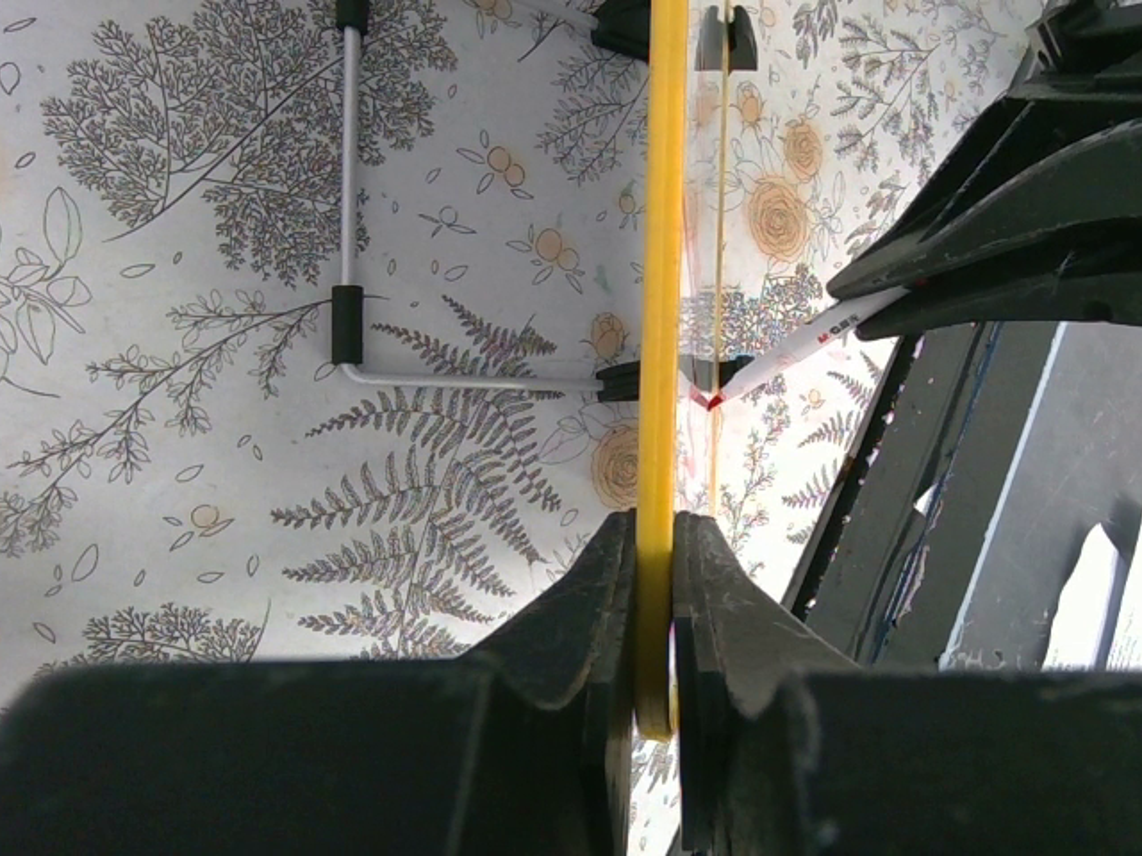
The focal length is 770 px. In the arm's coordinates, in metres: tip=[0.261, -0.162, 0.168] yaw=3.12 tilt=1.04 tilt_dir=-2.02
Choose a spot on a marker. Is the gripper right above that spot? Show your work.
Marker: at (853, 311)
Going straight down, the gripper lands at: (419, 495)
Offset right in the picture ≈ 0.106 m
Offset up in the picture ≈ 0.062 m
Picture right, in the arm's axes = (cos(yaw), sin(yaw)) = (cos(3.12), sin(3.12)) = (-1.000, 0.022)
Picture up, in the arm's axes = (-sin(yaw), cos(yaw)) = (-0.022, -1.000)
Move = offset right · picture right + offset up · picture up = 0.106 · (-1.000, 0.022) + 0.062 · (-0.022, -1.000) = (-0.107, -0.060) m
New position = tip + move = (0.261, -0.162) + (-0.107, -0.060) = (0.154, -0.222) m
Distance to move = √((-0.107)² + (-0.060)²) = 0.123 m
Lined up (within 0.02 m)? 0.123 ≥ 0.02, so no
